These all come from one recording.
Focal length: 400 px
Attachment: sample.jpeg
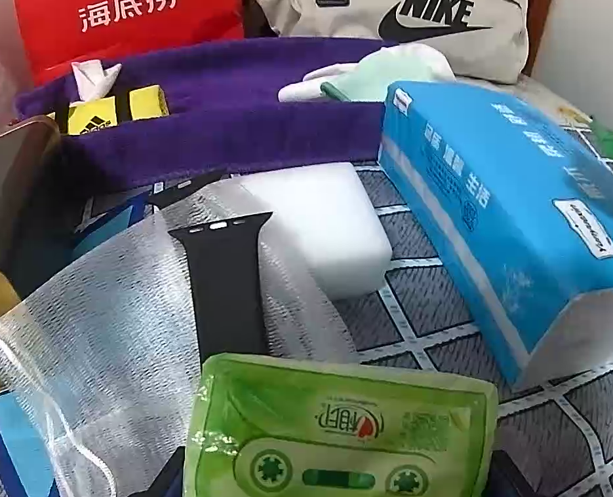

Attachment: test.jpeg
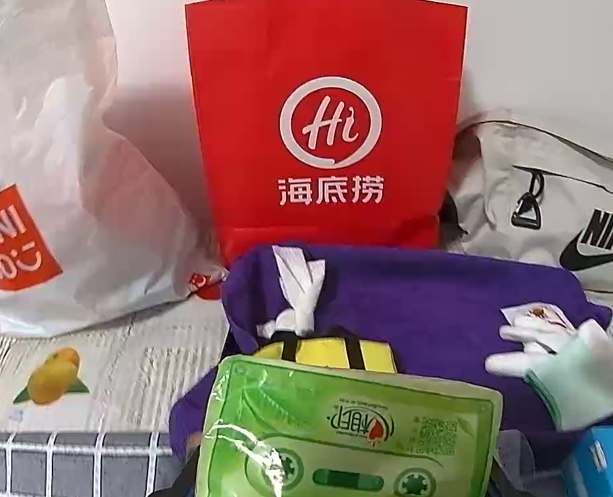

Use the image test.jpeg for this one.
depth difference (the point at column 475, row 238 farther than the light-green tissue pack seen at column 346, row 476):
34.0 cm
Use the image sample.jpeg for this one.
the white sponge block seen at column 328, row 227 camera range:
14.4 cm
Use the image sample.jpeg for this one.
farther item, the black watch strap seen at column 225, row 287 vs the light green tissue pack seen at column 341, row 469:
the black watch strap
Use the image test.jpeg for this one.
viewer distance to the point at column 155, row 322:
36.0 cm
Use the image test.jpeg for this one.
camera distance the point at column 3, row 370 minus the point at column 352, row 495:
23.6 cm
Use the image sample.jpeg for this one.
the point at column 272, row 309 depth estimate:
12.2 cm
